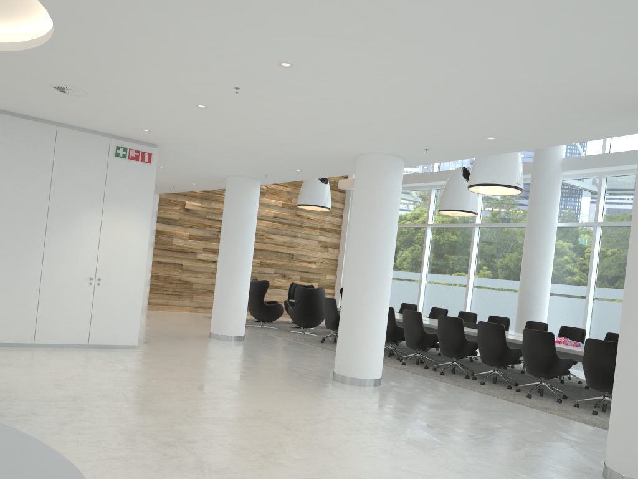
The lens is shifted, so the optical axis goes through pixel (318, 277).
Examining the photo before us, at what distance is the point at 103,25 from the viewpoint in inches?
165

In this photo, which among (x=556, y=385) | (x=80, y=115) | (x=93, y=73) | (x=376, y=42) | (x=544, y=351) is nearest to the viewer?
(x=376, y=42)

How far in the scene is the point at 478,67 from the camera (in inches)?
166

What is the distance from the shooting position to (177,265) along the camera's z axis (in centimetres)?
1509

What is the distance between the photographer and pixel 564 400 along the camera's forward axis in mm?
7838

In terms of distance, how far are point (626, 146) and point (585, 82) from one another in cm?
881

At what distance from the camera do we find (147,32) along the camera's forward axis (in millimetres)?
4211

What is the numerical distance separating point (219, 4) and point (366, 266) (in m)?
4.23

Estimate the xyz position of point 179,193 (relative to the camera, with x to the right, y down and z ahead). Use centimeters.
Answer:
(-378, -227, 1494)

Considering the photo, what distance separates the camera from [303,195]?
1374cm

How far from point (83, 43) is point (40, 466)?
14.7 ft

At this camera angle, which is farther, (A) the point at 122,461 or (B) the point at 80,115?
(B) the point at 80,115

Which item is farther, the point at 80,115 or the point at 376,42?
the point at 80,115

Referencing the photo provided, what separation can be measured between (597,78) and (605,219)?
8826mm

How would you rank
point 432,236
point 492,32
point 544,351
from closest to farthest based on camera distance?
1. point 492,32
2. point 544,351
3. point 432,236

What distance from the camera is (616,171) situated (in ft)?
38.4

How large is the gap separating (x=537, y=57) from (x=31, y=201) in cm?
649

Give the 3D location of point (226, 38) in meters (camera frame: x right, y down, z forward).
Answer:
(-0.70, -1.81, 4.18)

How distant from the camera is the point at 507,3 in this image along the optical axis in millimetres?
3239

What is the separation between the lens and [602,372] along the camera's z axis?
711 centimetres

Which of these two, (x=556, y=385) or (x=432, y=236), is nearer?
(x=556, y=385)

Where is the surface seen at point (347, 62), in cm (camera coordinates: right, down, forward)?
(23, -171, 439)

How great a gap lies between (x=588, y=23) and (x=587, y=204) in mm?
9954
